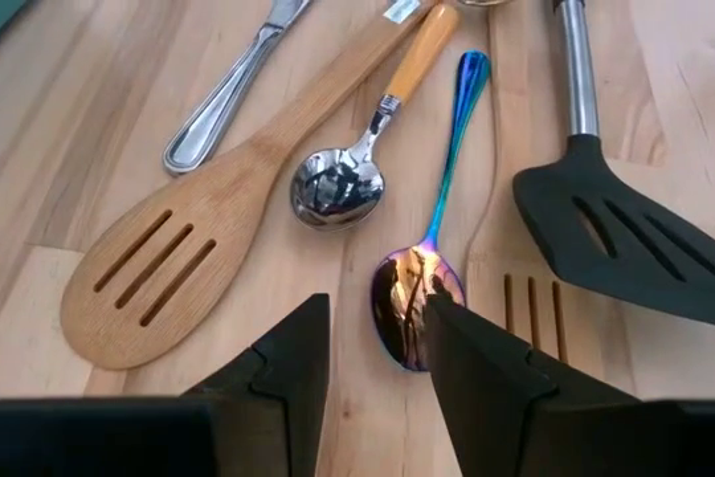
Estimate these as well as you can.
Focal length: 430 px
Input: Would moving the silver table knife at <192, 146> a bit to the left, as the camera sees it, bring it sideways closer to the light wooden slotted spatula at <542, 309>?
Output: no
Input: Measuring in pixels up from the bottom edge of the photo, is the light wooden slotted spatula at <542, 309> at a lesser height than the silver table knife at <192, 146>?
Output: yes
Input: Turning the picture 90 degrees anticlockwise into portrait, which half would hold the silver table knife at <192, 146>, the top or bottom?
Output: bottom
Input: Are both of these false from the camera's view: 'the orange handle at <441, 20> is right of the gripper' and 'the gripper is left of the orange handle at <441, 20>'?
Output: no
Input: To make more packing room between the gripper and the orange handle at <441, 20>, which direction should the orange handle at <441, 20> be pushed, as seen from the camera, right or left?
Output: right
